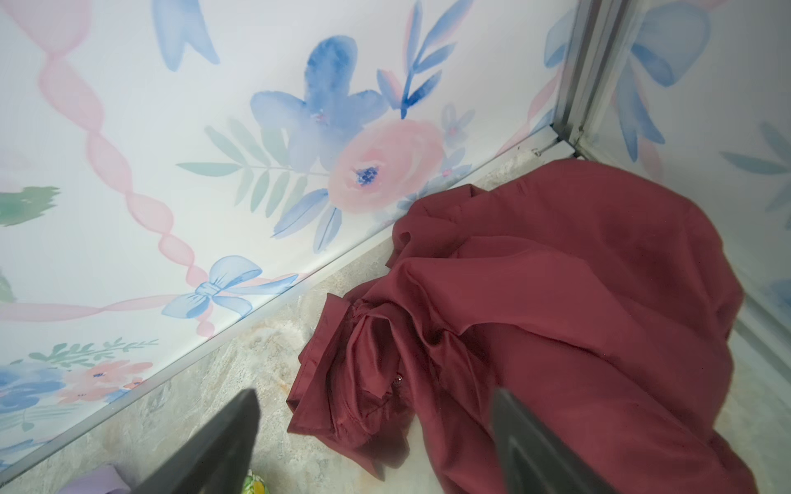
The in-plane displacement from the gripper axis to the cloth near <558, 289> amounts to 5 inches to the right and 1 inch down.
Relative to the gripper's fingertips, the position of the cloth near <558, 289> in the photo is higher.
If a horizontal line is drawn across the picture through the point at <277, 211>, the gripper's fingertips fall below it.
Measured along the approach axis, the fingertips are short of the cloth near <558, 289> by 4 inches.
